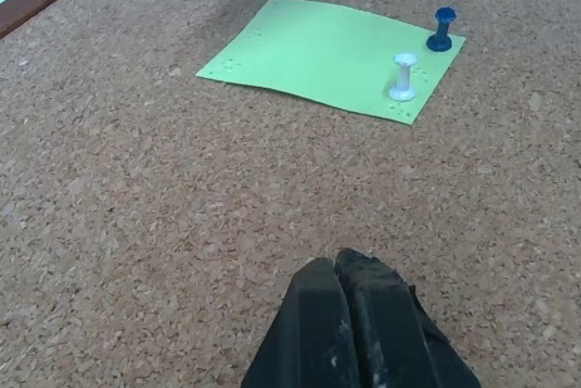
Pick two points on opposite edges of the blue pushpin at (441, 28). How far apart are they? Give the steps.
Real size ≈ 1.4 cm
Edge pixels: (437, 52), (445, 6)
Size in pixels = √((445 - 437)² + (52 - 6)²) = 47 px
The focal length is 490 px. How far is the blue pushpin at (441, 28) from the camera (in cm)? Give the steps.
Depth = focal length · real size / size in pixels = 490 · 1.4 / 47 = 14.6 cm
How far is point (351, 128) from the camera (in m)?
0.138
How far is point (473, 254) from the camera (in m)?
0.109
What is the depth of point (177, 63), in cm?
16.3
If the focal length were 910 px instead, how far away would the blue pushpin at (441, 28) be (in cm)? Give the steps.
Depth = focal length · real size / size in pixels = 910 · 1.4 / 47 = 27.1 cm
